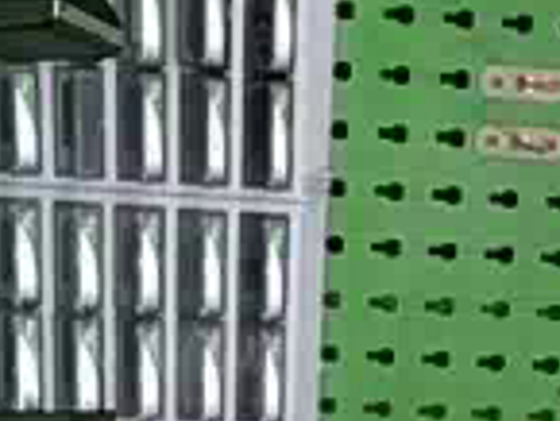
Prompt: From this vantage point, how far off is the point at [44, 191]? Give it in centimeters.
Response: 66.9 centimeters

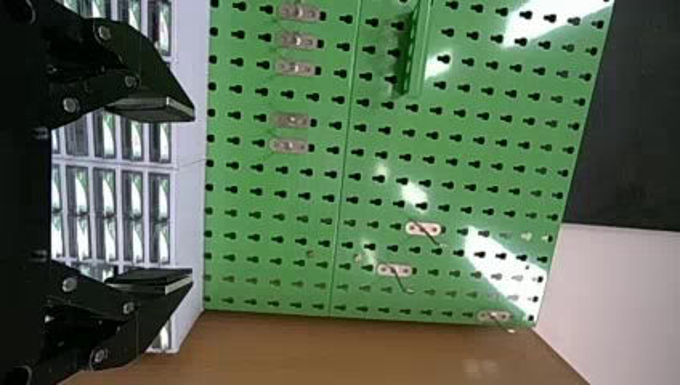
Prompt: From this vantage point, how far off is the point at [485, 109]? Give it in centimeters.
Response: 78.1 centimeters

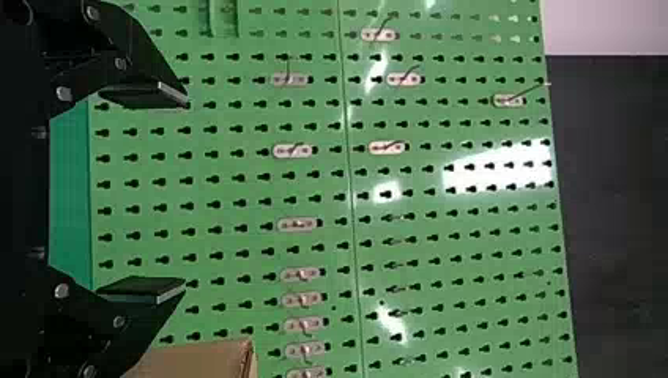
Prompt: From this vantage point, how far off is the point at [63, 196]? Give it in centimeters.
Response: 69.4 centimeters

